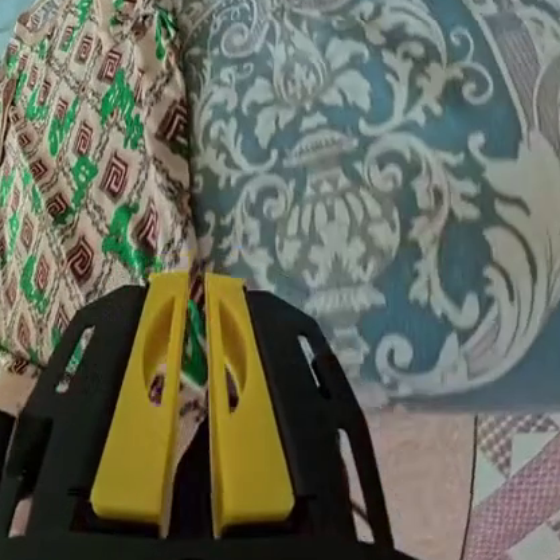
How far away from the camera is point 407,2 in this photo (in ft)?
0.82

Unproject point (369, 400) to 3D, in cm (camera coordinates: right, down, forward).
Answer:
(7.1, 9.0, 27.9)

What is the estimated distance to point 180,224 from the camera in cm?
32.6

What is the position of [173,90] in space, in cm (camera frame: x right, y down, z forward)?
(-10.4, -20.2, 36.0)

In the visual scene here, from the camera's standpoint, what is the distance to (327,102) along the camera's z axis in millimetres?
287

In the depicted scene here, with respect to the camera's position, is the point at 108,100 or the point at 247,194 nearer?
the point at 247,194

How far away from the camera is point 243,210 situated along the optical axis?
31.8 cm

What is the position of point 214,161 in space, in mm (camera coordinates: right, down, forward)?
(-59, -111, 339)

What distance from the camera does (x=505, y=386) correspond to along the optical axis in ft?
0.72

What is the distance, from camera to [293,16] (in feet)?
0.98

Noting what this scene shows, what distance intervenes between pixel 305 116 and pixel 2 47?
1.06 m

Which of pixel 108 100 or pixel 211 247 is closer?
pixel 211 247

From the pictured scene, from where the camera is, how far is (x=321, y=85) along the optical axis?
0.29 meters

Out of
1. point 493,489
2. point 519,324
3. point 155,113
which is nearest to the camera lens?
point 519,324

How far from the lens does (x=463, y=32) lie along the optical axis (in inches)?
9.09

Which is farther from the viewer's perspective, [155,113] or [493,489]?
[493,489]

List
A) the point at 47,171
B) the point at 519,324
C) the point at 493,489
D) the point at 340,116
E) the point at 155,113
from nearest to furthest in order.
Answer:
the point at 519,324 < the point at 340,116 < the point at 155,113 < the point at 47,171 < the point at 493,489

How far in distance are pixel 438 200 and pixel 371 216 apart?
1.87 inches

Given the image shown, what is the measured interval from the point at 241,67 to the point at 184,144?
9.4cm

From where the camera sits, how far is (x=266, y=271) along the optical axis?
300 millimetres

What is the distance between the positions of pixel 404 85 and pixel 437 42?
1.75 inches

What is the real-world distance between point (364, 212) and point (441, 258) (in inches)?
2.45

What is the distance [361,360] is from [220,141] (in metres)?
0.23
